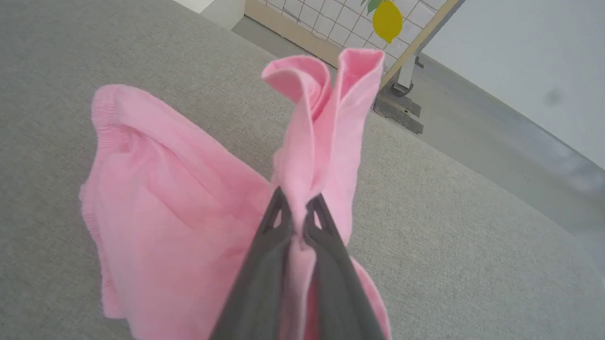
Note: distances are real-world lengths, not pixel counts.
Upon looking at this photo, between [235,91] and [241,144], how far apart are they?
0.206 feet

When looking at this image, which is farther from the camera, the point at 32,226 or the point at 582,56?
the point at 582,56

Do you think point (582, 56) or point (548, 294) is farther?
point (582, 56)

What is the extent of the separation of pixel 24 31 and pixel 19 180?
14.7 cm

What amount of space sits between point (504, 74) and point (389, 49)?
397mm

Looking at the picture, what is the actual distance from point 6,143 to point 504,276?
0.452 meters

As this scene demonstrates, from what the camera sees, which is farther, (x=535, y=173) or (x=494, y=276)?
(x=535, y=173)

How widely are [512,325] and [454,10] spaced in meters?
0.778

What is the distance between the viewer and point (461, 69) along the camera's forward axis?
89.1cm

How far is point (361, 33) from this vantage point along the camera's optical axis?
74.0cm

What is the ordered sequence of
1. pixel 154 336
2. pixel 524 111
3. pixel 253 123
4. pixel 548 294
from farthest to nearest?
pixel 524 111 → pixel 548 294 → pixel 253 123 → pixel 154 336

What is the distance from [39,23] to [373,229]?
0.360m

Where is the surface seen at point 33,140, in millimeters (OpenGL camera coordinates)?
(-199, 22, -185)

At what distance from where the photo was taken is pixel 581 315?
1.008ft

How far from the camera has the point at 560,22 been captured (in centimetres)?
68.9

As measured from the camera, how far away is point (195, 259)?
5.97 inches

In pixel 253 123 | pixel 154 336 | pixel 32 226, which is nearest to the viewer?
pixel 154 336

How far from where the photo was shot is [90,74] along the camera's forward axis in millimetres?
222

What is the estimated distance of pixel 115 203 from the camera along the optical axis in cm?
15.1

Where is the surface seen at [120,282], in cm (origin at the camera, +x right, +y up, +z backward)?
(-9.8, -6.1, -14.1)

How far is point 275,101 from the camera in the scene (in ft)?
0.926

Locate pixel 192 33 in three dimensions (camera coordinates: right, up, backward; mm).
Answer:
(-119, 147, -286)

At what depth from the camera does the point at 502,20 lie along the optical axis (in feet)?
2.423
